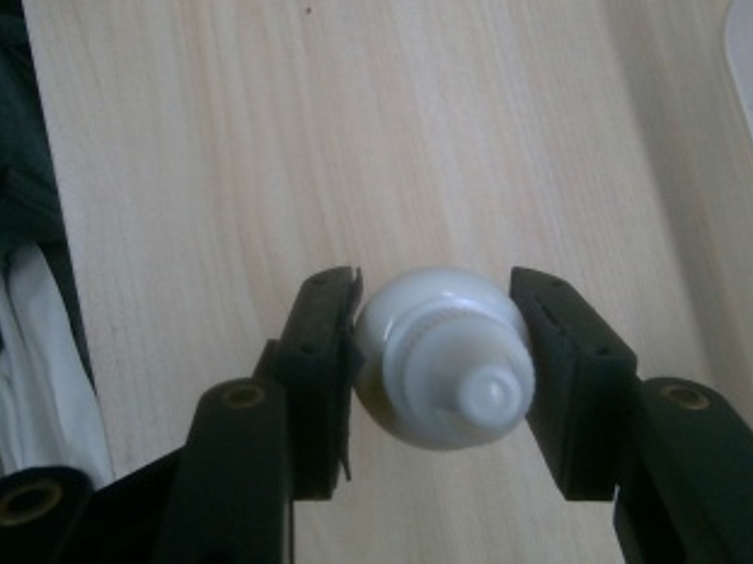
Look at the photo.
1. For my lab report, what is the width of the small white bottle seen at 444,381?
2.5 centimeters
